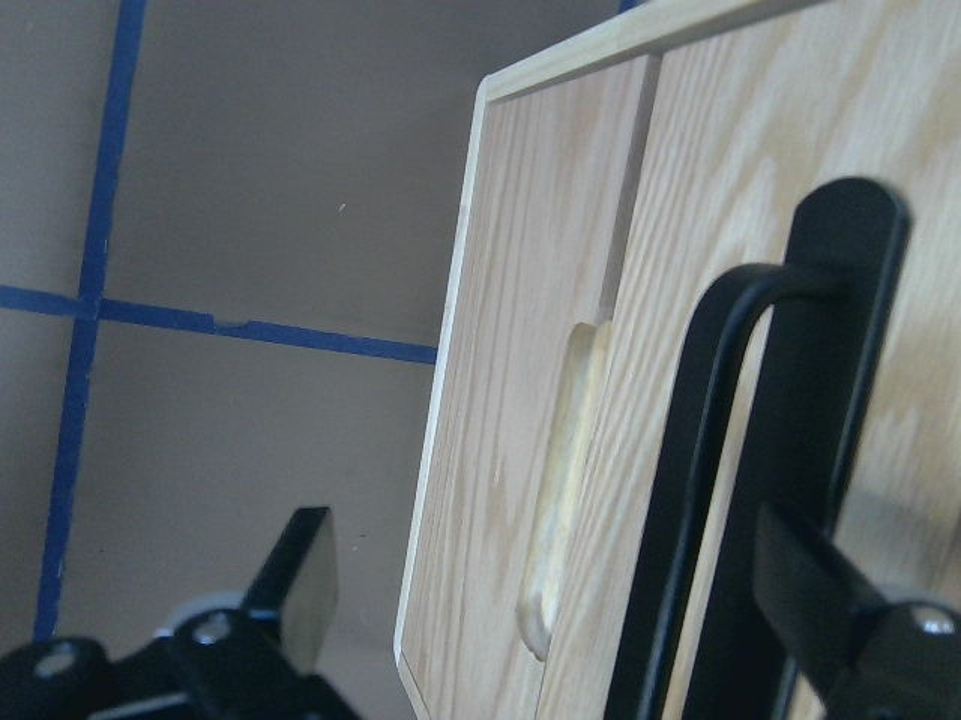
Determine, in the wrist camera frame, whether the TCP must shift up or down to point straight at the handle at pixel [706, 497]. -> up
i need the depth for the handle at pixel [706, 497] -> approx. 14 centimetres
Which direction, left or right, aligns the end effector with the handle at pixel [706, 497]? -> right
